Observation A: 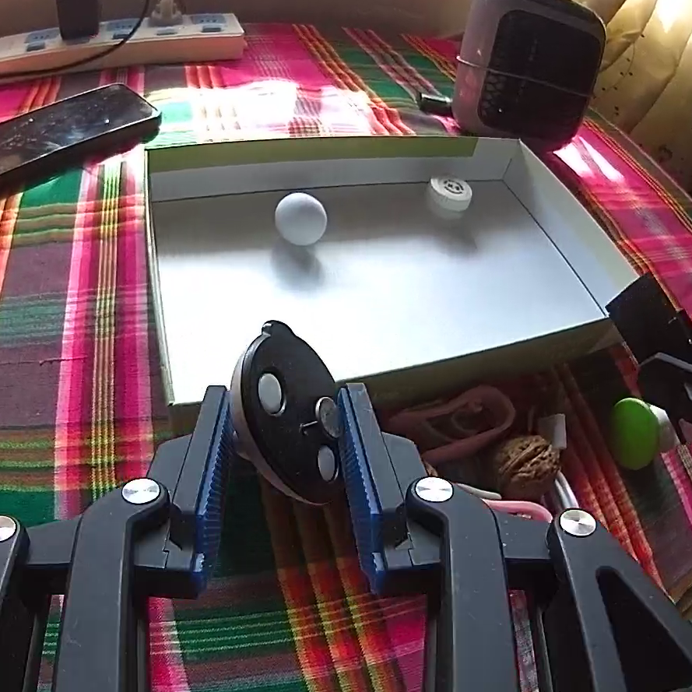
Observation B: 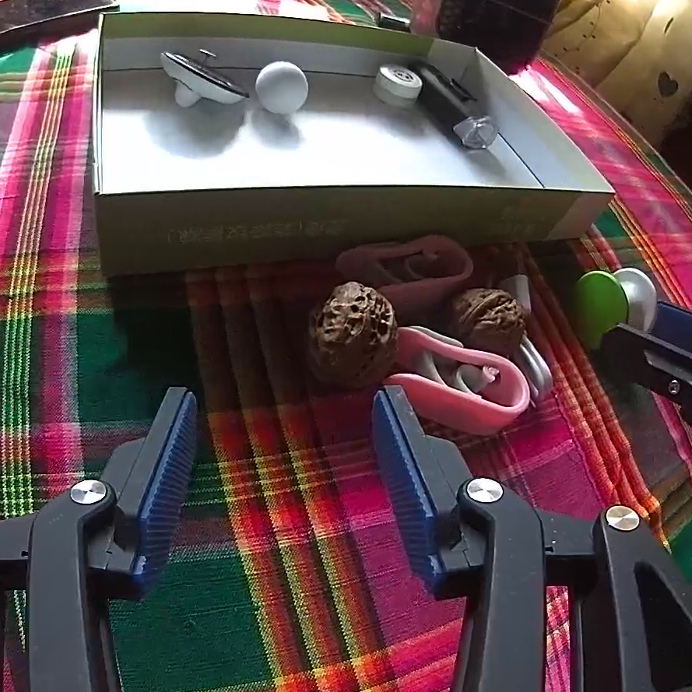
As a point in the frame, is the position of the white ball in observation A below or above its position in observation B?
Below

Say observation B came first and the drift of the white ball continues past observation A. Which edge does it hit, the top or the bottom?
The bottom

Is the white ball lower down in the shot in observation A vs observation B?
Yes

